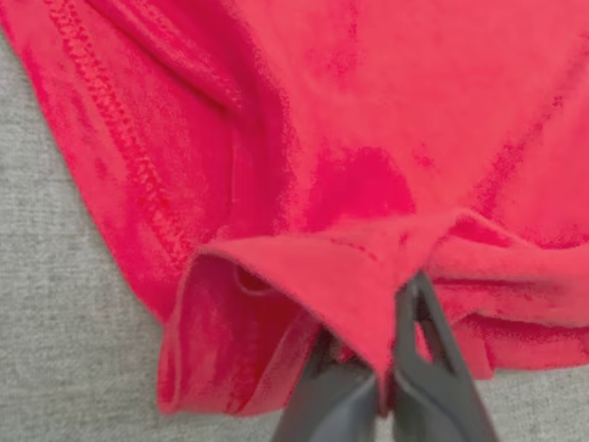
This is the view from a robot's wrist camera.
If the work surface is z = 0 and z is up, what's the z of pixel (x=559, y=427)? 0.0 cm
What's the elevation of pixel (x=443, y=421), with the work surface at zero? 8.3 cm
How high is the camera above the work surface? 14.4 cm
